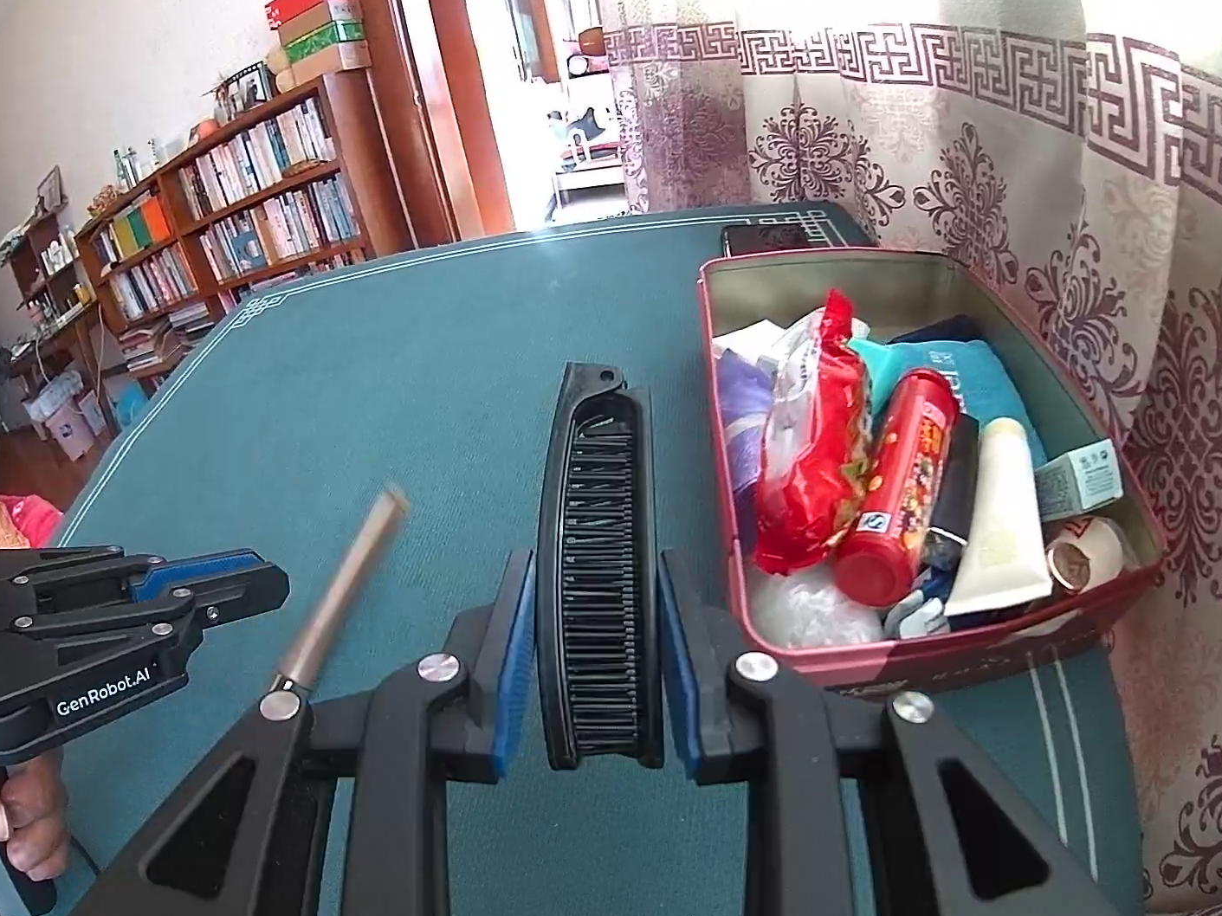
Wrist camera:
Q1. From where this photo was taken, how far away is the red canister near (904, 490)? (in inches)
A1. 5.7 inches

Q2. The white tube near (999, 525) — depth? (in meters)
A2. 0.140 meters

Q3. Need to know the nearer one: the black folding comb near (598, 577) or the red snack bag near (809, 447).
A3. the black folding comb

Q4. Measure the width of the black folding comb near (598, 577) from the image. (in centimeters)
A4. 2.6 centimeters

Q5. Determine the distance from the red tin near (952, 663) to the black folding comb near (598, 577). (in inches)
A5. 4.7 inches

